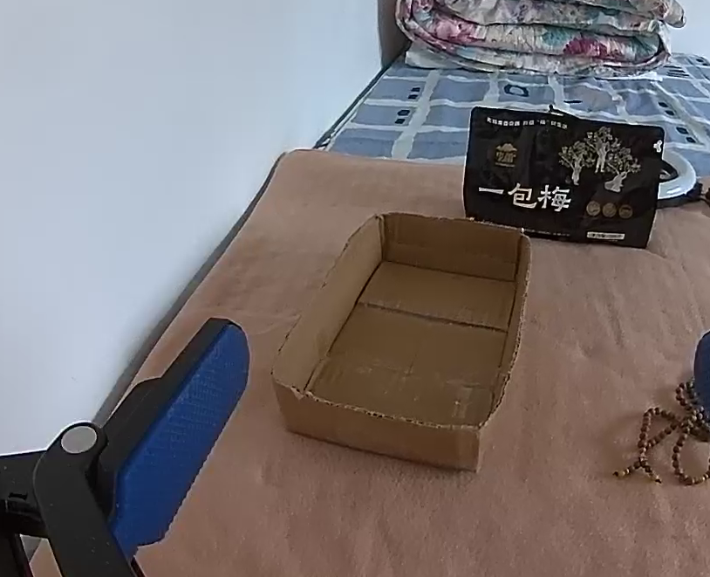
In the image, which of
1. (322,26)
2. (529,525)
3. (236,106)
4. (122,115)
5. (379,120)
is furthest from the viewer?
(379,120)

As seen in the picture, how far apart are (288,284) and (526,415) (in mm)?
285

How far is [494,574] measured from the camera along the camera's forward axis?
1.038 feet

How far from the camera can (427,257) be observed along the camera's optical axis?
1.888 ft

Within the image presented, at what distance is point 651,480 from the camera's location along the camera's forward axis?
0.347 metres

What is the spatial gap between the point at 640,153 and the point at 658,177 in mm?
36

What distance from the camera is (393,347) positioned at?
0.489 m

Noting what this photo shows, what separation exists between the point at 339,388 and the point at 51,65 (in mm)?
348

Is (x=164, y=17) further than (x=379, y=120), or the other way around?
(x=379, y=120)

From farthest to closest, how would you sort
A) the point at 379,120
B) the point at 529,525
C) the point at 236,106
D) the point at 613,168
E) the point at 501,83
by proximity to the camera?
the point at 501,83 → the point at 379,120 → the point at 236,106 → the point at 613,168 → the point at 529,525

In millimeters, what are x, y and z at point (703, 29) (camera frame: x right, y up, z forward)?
(1154, 838, 1373)

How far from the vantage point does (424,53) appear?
1248 millimetres

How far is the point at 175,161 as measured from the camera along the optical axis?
0.544 metres

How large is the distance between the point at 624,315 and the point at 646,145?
0.204 meters

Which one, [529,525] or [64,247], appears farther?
[64,247]

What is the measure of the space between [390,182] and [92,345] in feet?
1.527

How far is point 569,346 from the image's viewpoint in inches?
18.65

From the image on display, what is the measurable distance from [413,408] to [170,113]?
1.213 ft

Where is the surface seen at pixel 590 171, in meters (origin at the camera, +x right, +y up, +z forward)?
(0.269, 0.130, 0.567)

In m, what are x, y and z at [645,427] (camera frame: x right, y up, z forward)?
(0.224, -0.123, 0.381)

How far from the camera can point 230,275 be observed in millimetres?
598

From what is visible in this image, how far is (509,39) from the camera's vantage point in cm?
117.3
